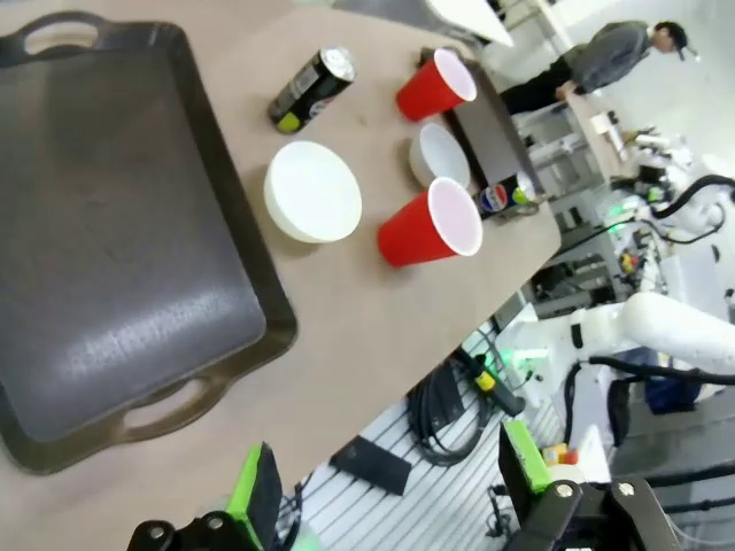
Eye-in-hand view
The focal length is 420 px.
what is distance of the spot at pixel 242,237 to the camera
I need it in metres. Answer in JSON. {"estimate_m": 0.390}
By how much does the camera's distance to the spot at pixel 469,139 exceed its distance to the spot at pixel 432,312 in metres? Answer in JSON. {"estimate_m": 0.162}
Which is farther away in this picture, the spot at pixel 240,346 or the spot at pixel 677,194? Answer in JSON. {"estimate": "spot at pixel 677,194"}
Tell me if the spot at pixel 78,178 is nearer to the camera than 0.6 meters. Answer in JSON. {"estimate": true}
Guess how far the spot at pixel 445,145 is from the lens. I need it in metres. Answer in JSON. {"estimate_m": 0.628}
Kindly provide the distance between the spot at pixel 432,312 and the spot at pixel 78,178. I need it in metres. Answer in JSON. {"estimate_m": 0.459}
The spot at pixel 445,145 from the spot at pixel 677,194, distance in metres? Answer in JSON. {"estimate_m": 0.543}
